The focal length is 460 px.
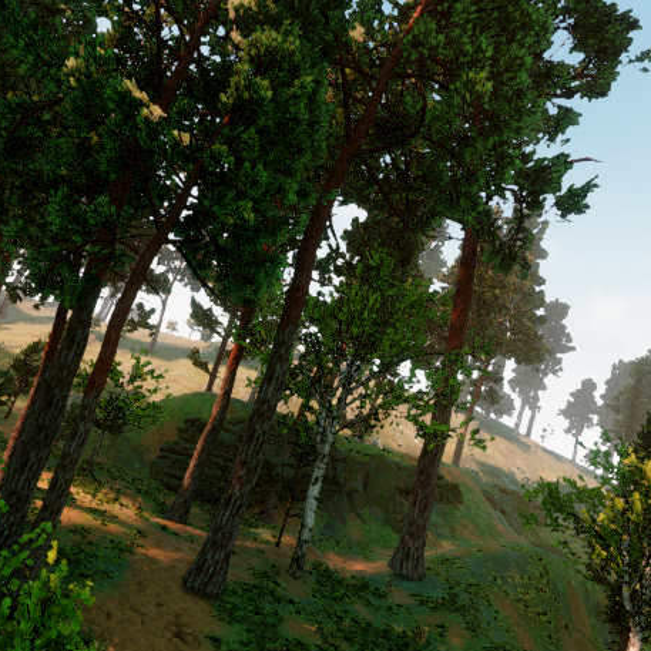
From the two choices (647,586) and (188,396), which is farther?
(188,396)

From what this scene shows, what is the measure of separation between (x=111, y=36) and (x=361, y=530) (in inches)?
1461

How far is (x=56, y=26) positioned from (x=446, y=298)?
32387mm

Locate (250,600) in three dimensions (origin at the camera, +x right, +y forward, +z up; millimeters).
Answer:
(-2944, 16898, -10553)

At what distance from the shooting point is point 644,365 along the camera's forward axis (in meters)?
74.0

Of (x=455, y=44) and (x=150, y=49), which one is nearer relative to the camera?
(x=150, y=49)

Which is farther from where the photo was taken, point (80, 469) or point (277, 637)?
point (80, 469)

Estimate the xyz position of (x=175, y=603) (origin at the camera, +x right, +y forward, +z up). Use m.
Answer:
(-5.03, 14.51, -9.29)

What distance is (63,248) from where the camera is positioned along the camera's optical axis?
47.6ft

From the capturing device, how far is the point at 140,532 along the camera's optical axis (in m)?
19.2

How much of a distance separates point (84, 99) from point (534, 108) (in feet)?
64.8

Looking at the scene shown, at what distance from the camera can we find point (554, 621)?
29.5 m

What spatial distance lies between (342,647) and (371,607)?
6.12 meters

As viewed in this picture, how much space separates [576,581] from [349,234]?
31407 mm

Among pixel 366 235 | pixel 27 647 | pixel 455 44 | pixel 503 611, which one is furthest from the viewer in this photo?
pixel 366 235

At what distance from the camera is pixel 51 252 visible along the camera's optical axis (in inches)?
556

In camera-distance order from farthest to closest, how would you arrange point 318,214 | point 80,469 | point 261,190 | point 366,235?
1. point 366,235
2. point 80,469
3. point 318,214
4. point 261,190

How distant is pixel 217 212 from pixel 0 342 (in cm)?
5830

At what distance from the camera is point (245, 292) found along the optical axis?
15536mm

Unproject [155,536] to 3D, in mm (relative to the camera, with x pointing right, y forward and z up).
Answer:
(-7667, 19569, -9490)

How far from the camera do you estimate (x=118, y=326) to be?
44.5 ft

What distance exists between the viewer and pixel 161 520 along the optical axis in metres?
23.1

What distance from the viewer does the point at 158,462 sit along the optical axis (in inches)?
1329
